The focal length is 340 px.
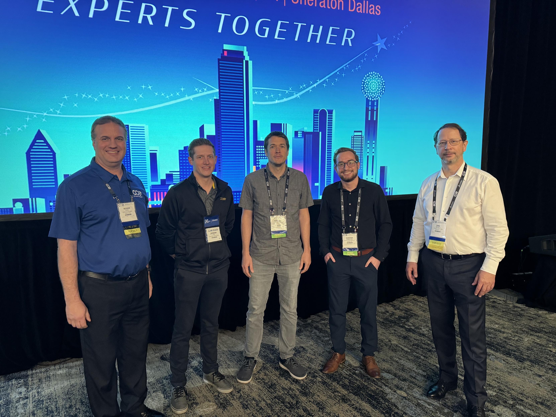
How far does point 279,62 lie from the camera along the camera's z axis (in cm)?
328

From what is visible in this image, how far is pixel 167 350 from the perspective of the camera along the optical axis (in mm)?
2953

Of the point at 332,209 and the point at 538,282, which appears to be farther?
the point at 538,282

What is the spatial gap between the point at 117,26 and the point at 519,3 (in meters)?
4.68

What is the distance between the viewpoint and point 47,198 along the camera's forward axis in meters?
2.57

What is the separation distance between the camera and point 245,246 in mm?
2359

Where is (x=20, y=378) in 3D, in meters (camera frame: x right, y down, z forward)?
(-1.90, 1.26, 2.53)

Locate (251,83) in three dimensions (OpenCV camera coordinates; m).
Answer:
(-0.24, -1.15, 3.17)

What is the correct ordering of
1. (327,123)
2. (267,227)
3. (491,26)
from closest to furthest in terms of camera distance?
(267,227) < (327,123) < (491,26)

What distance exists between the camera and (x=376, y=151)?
3865 mm

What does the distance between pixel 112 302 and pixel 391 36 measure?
378 centimetres

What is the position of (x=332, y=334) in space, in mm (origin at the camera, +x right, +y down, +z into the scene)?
(412, 952, 2580)

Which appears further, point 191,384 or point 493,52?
point 493,52

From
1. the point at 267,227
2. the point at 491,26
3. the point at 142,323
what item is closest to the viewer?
the point at 142,323

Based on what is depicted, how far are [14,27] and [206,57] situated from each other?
1.35 m

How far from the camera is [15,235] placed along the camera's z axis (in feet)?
8.34

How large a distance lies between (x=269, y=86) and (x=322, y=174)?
102cm

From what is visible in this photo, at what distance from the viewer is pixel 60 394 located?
232 centimetres

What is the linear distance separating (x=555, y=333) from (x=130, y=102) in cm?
429

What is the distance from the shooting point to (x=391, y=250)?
4.16 m

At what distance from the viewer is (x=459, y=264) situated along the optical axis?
202cm

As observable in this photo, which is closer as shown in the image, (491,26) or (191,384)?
(191,384)

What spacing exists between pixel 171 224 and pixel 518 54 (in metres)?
4.79
